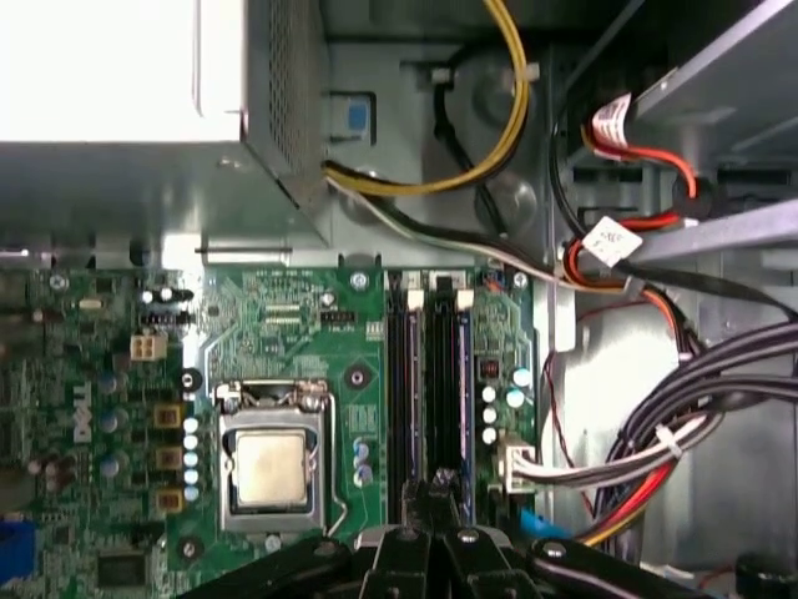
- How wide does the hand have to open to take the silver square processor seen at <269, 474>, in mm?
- About 30 millimeters
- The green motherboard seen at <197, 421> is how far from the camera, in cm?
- About 21.6 centimeters
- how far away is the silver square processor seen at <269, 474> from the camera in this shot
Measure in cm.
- About 21.4 centimeters
